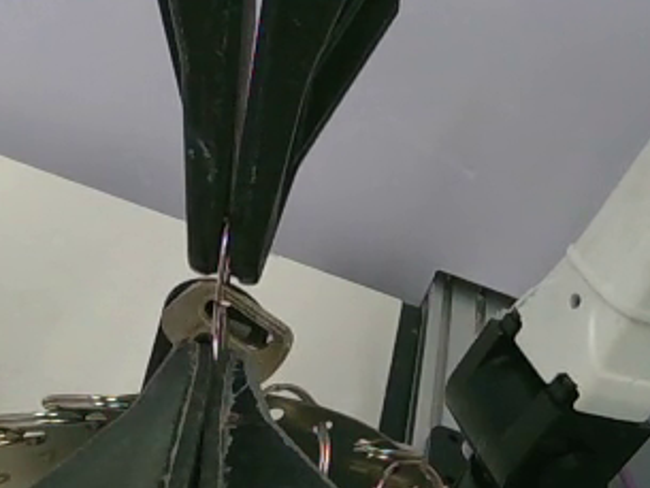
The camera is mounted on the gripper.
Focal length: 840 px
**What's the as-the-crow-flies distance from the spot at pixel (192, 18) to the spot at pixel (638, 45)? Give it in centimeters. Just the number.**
56.0

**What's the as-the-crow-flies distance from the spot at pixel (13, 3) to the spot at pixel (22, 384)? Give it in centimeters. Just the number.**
36.8

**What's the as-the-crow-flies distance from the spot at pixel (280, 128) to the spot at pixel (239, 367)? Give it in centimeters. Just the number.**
4.4

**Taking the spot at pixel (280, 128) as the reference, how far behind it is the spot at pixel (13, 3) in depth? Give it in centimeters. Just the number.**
54.9

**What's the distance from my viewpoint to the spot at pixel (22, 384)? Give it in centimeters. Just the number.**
48.6

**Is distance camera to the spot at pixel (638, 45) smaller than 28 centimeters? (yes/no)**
No.

